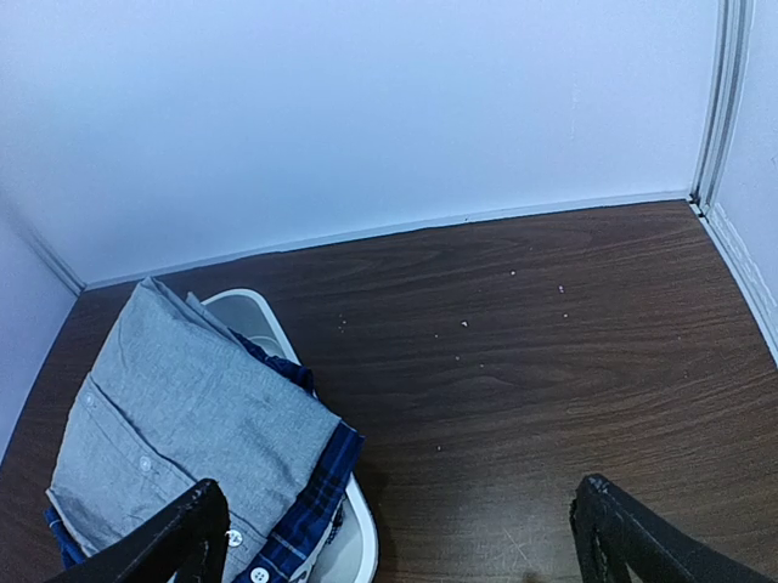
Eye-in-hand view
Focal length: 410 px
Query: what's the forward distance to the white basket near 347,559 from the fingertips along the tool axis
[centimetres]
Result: The white basket near 347,559: 11.3 centimetres.
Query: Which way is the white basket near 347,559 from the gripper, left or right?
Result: My answer: left.
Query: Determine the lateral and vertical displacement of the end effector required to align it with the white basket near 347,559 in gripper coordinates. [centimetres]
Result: Move 4.2 centimetres left and 23.5 centimetres down.
